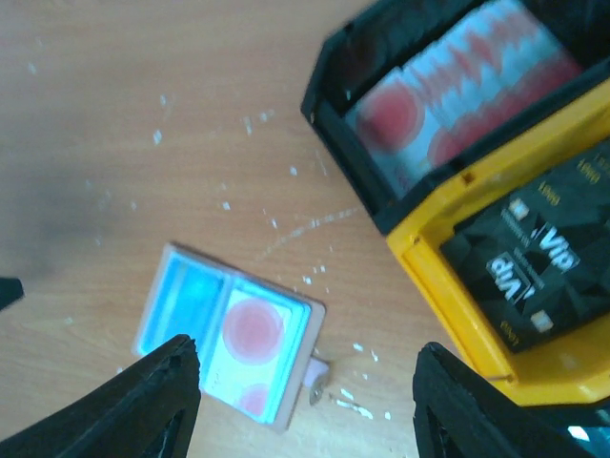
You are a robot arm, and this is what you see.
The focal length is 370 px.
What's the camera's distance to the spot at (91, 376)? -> 35.1 centimetres
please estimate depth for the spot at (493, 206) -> 25.3 centimetres
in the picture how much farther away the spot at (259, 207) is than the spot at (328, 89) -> 5.2 centimetres
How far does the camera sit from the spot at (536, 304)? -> 24.0 centimetres
